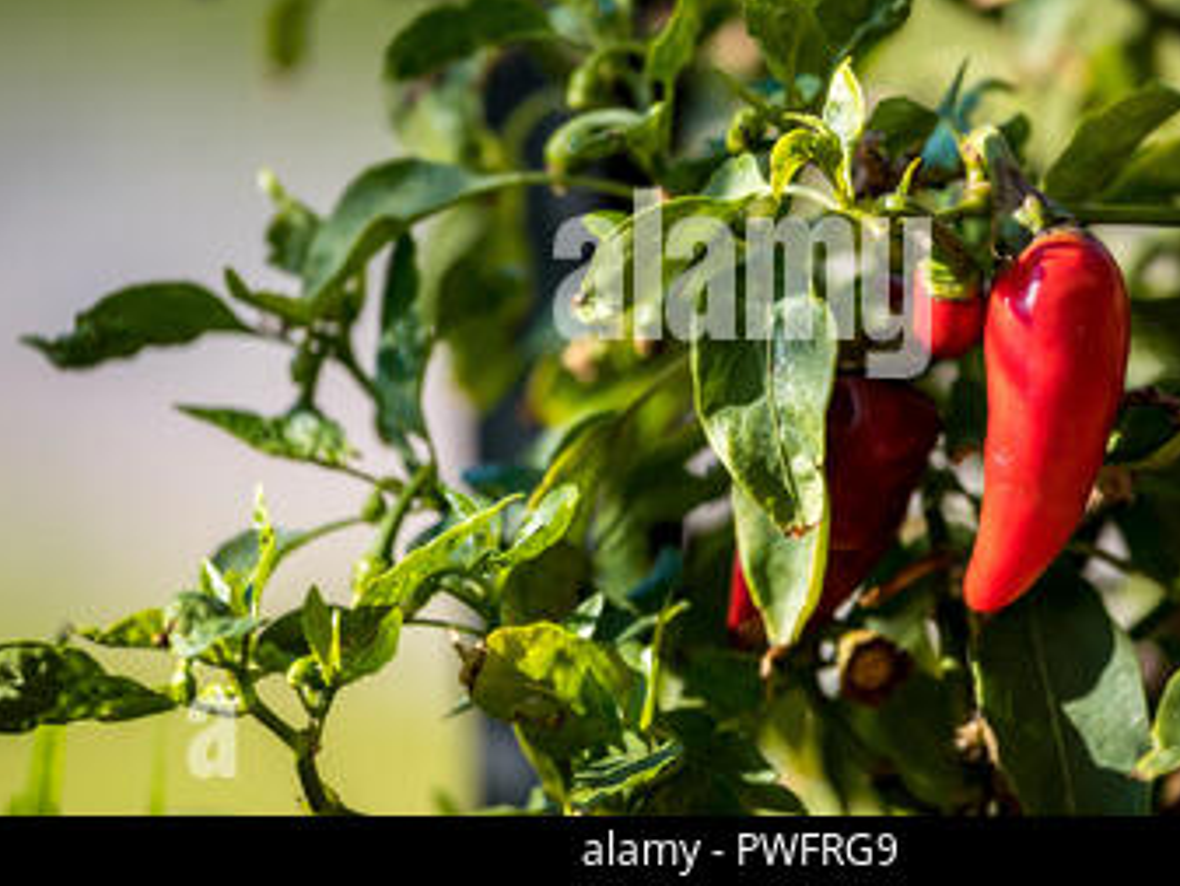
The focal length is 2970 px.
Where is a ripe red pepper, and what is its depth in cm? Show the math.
Location: (1045, 407)
Endpoints: (1003, 607), (1080, 232)
Size in pixels = √((1080 − 1003)² + (607 − 232)²) = 383 px
Physical size ≈ 6.3 cm
Depth = focal length × physical size ÷ size in pixels = 2970 × 6.3 ÷ 383 = 48.9 cm
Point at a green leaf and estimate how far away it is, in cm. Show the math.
Location: (1062, 702)
Endpoints: (1034, 590), (1094, 814)
Size in pixels = √((1094 − 1034)² + (814 − 590)²) = 232 px
Physical size ≈ 4.0 cm
Depth = focal length × physical size ÷ size in pixels = 2970 × 4.0 ÷ 232 = 51.2 cm
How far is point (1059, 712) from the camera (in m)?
0.518
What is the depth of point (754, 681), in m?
0.541
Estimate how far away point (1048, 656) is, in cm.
52.4
